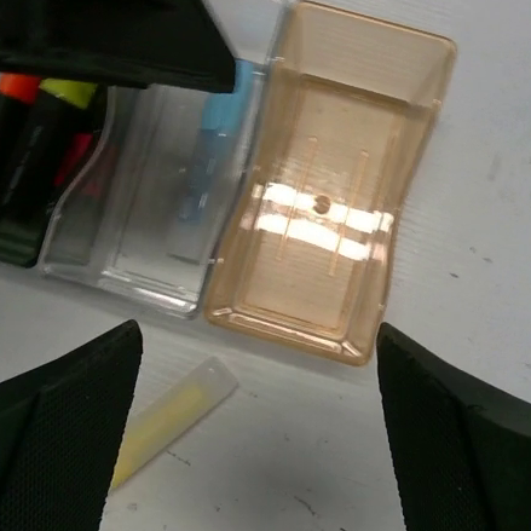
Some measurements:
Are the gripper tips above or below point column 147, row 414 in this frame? The gripper tips appear above point column 147, row 414 in the frame.
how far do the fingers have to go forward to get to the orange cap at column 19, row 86 About 16.9 centimeters.
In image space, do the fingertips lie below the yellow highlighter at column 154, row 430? No.
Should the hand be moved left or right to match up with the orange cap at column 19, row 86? Looks like left.
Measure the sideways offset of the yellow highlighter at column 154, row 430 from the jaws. 6.6 centimeters left, roughly.
